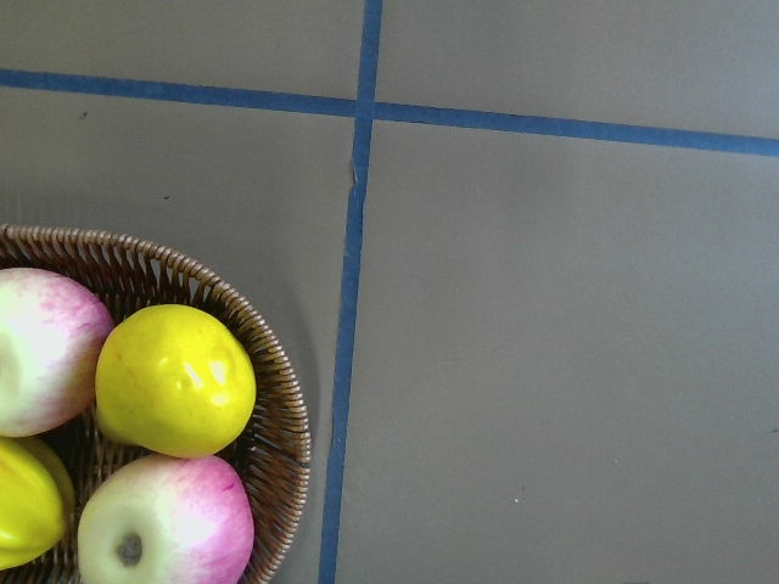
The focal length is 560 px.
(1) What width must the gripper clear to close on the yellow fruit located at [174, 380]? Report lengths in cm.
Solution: 7.2 cm
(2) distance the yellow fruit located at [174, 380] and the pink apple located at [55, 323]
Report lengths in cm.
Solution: 6.4 cm
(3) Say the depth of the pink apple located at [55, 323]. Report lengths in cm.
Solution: 25.9 cm
